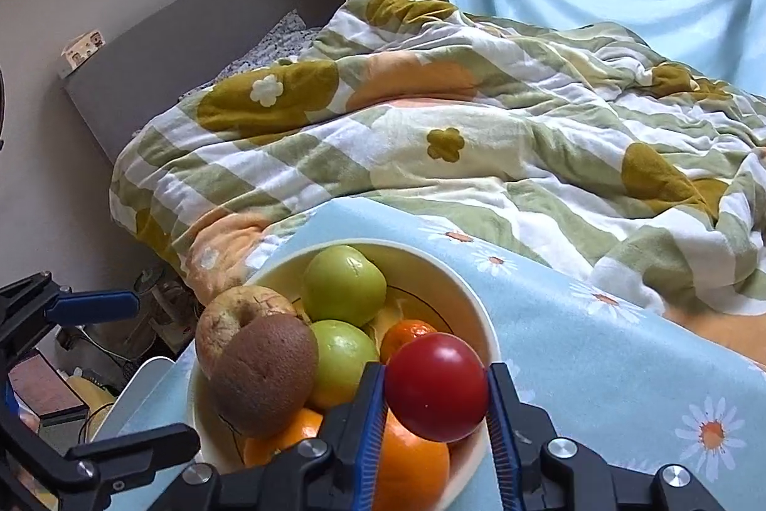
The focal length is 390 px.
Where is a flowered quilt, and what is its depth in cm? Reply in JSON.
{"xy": [579, 151], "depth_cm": 57.1}
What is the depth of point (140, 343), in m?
1.096
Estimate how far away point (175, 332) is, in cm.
105.0
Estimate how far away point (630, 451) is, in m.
0.188
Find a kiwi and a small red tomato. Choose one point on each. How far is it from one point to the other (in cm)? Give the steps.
Kiwi: at (266, 370), depth ~ 15.7 cm
Small red tomato: at (436, 378), depth ~ 10.4 cm
Offset in the image plane ~ 7.6 cm
Depth offset = 15.7 - 10.4 = 5.3 cm
Distance = sqrt(offset in the image plane**2 + depth offset**2) = sqrt(7.6**2 + 5.3**2) = 9.3 cm
